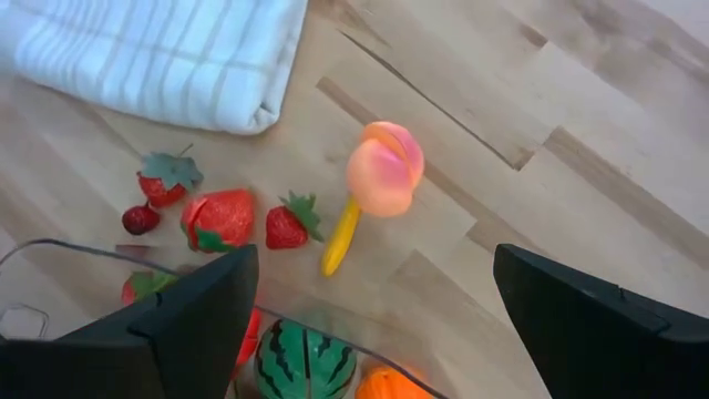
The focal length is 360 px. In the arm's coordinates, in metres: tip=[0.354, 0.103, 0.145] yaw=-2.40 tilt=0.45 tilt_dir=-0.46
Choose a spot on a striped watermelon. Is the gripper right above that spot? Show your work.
Striped watermelon: at (305, 360)
Going straight down, the gripper lands at: (405, 237)
Gap right in the image ≈ -0.053 m
Gap up in the image ≈ -0.067 m
Image right, in the arm's axes = (cos(yaw), sin(yaw)) = (cos(-2.40), sin(-2.40)) = (-0.737, -0.675)
Image up, in the arm's axes = (-sin(yaw), cos(yaw)) = (0.675, -0.737)
Move = gap right × image right + gap up × image up = -0.053 × (-0.737, -0.675) + (-0.067) × (0.675, -0.737) = (-0.006, 0.085) m
New position = tip + move = (0.354, 0.103) + (-0.006, 0.085) = (0.348, 0.188) m
Distance to move = √((-0.006)² + 0.085²) = 0.085 m
Lined up (within 0.02 m)? 0.085 ≥ 0.02, so no
